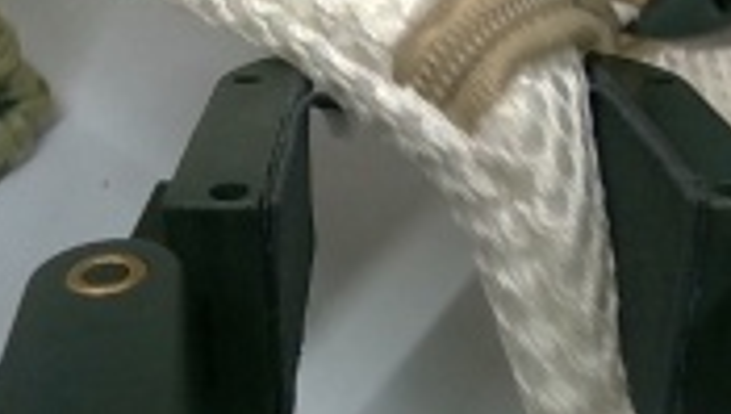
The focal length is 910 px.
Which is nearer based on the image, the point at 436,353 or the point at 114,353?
the point at 114,353

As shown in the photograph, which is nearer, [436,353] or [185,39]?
[436,353]

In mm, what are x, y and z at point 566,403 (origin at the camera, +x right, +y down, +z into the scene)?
(19, 18, 85)

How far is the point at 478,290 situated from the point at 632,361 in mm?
61

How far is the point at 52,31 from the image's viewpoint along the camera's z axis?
0.16 metres

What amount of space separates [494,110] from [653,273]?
20mm

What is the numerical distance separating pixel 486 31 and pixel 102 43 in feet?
0.32

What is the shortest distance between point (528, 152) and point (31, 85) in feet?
0.30

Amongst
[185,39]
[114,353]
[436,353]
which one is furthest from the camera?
[185,39]

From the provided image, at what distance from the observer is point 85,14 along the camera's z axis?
0.16 meters

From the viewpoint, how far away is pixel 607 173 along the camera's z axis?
83 millimetres

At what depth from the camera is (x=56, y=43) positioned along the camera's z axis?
0.528 feet

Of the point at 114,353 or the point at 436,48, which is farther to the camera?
the point at 436,48

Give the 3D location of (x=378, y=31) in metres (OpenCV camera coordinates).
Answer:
(0.001, -0.017, 0.087)

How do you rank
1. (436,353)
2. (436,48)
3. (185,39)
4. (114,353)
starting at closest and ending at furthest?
(114,353) < (436,48) < (436,353) < (185,39)

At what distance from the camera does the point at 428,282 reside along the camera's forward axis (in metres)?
0.14

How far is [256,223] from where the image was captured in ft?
0.24

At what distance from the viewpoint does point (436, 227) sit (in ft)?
0.48

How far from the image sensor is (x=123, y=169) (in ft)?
0.49

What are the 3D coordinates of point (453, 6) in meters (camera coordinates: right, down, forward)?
(0.008, -0.019, 0.086)

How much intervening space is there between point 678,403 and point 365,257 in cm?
7.5

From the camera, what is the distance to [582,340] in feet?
0.28

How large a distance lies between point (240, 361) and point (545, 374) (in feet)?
0.09
